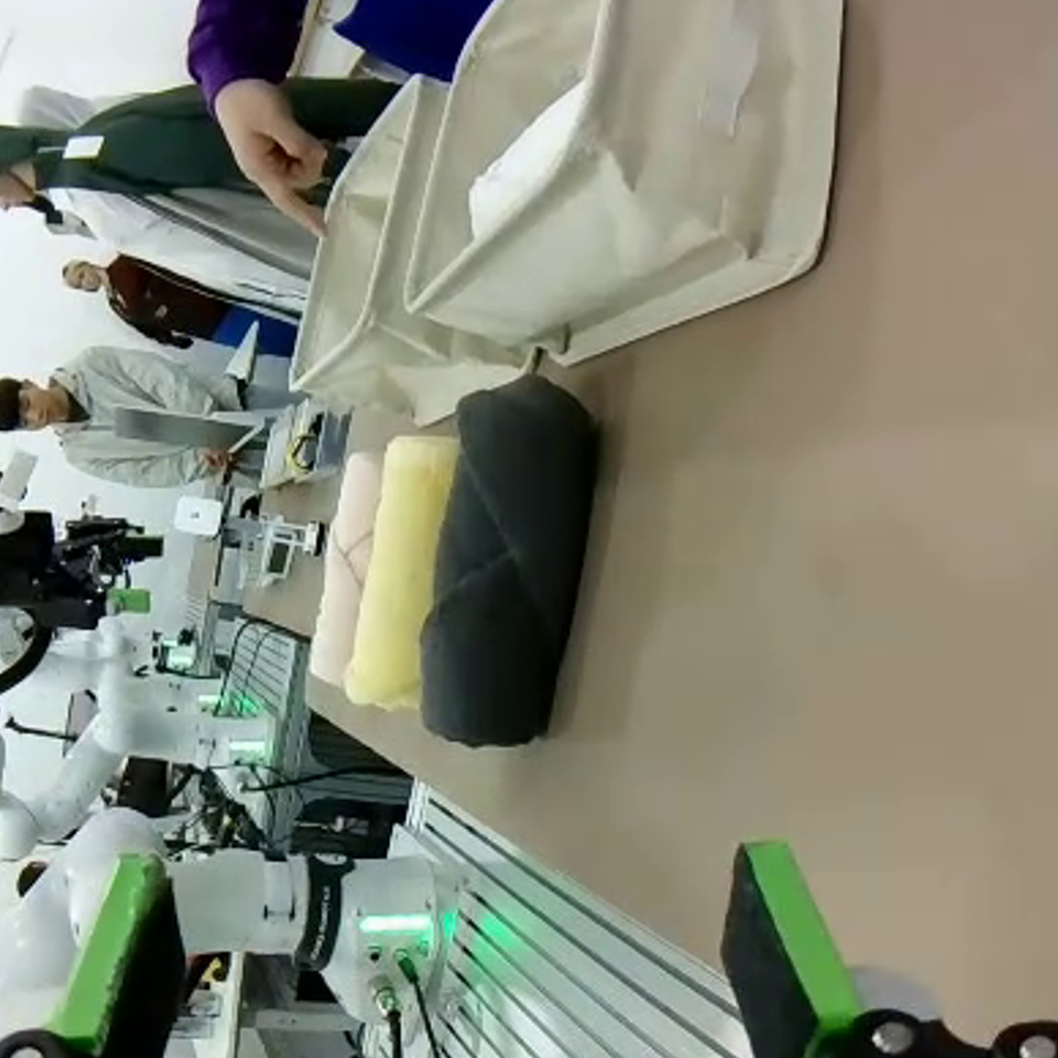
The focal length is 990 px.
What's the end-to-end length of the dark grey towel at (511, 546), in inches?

8.6

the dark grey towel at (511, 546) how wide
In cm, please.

8.3

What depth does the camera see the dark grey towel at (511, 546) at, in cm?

56.4

